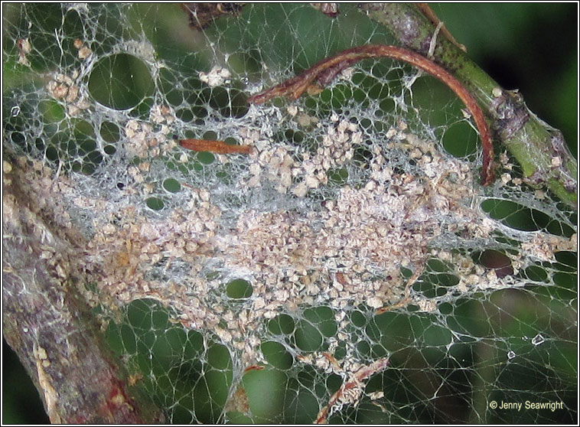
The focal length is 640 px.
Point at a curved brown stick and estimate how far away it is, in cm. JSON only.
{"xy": [397, 53], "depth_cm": 4.9}
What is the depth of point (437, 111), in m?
0.05
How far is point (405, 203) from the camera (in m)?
0.05
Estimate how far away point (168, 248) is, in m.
0.05
